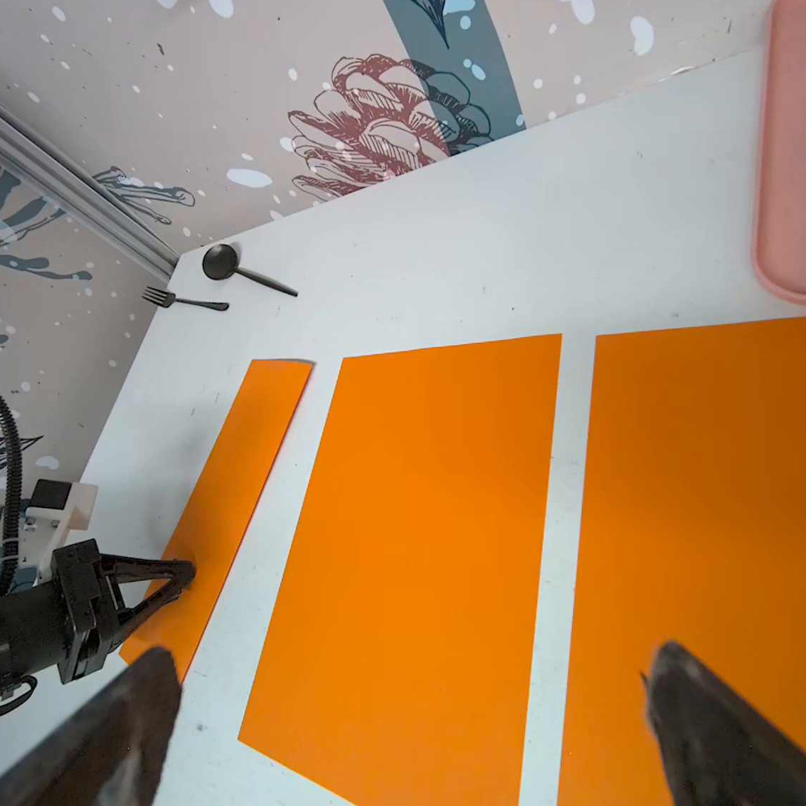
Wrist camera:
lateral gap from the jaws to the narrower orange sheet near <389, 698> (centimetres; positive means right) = -1.4
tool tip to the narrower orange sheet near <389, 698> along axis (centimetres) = 12.8
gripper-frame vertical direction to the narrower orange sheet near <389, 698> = down
